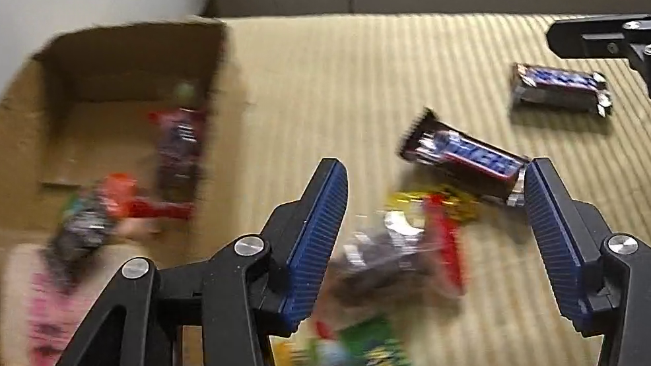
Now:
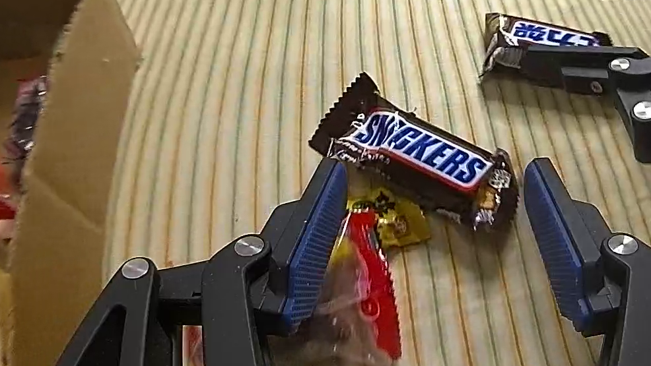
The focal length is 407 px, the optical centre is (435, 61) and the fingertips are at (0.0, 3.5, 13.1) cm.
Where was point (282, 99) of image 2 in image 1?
[368, 129]
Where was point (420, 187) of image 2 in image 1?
[472, 180]
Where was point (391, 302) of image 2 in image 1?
[456, 258]
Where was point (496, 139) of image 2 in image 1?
[521, 149]
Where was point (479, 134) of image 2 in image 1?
[509, 146]
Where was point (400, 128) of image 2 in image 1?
[457, 141]
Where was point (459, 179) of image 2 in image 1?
[500, 172]
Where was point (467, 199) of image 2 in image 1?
[504, 186]
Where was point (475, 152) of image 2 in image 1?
[508, 156]
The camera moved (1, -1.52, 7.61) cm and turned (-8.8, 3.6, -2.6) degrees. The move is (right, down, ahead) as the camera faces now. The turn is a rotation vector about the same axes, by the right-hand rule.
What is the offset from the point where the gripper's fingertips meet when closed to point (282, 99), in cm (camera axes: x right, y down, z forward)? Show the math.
Same point in image 1: (368, 129)
Lens distortion: too large to triangulate
Estimated depth: about 17.2 cm
Right of the camera: about -6.8 cm
Down from the camera: about 1.7 cm
Offset = (right, down, depth) - fingertips = (-6.8, 1.7, 17.2) - (0.0, 3.5, 13.1) = (-6.8, -1.8, 4.1) cm
Between the fingers? no
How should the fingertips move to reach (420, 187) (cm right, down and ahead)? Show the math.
Same point in image 1: (472, 180)
Lens distortion: small
Corrected for the turn = (472, 180) rotated by (8.8, -3.6, 2.6) degrees = (442, 115)
Shift in y = 115 - 187 = -72 px
Pixels from centre = 115 - 61 = 54 px
Depth = (focal length * move down - pixels from centre * move ahead) / shift = (407 * (-1.52) - 54 * 7.61) / (-72) = (-618.64 - 410.94) / (-72) = -1029.58 / (-72) = 14.3 cm
Right of the camera: about -0.5 cm
Down from the camera: about 4.6 cm
Offset = (right, down, depth) - fingertips = (-0.5, 4.6, 14.3) - (0.0, 3.5, 13.1) = (-0.5, 1.1, 1.2) cm
Between the fingers? maybe
